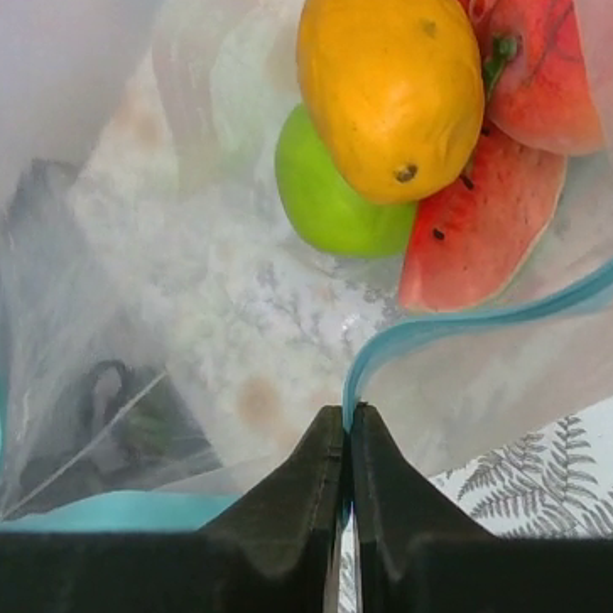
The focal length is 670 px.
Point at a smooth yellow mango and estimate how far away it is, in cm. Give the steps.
Location: (390, 71)
Edge pixels: (309, 111), (475, 39)
Size in the image = √((475 − 309)² + (111 − 39)²) = 181 px
Physical size ≈ 5.6 cm
Distance from the camera = focal length × physical size / size in the image = 670 × 5.6 / 181 = 20.7 cm
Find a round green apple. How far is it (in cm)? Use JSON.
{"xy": [330, 215], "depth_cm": 26.4}
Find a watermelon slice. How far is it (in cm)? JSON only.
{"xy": [477, 232], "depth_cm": 24.2}
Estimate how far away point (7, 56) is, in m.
0.47
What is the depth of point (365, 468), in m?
0.10
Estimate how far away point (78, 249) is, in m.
0.54
